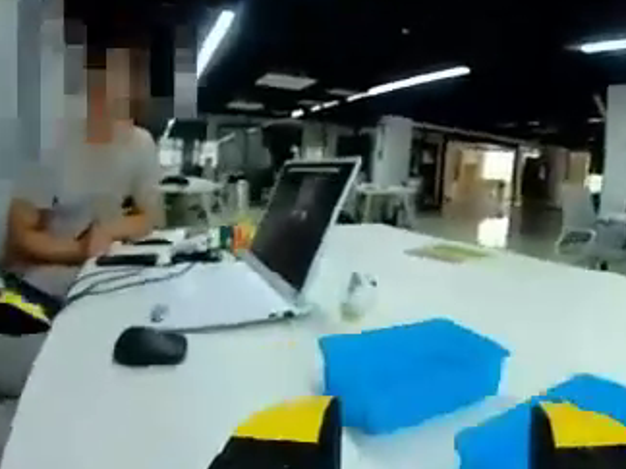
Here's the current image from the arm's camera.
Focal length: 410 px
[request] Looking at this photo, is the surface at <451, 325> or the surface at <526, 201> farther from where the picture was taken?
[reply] surface at <526, 201>
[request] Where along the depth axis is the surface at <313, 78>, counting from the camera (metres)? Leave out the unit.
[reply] 4.97
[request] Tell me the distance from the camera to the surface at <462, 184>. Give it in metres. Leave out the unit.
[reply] 4.70
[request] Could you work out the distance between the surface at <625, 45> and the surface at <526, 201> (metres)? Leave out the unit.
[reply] 2.31
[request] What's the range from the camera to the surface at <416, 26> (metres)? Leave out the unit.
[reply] 3.62
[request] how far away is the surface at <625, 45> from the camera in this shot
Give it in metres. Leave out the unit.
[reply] 2.65
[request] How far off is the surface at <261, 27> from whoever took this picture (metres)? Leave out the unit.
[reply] 4.05
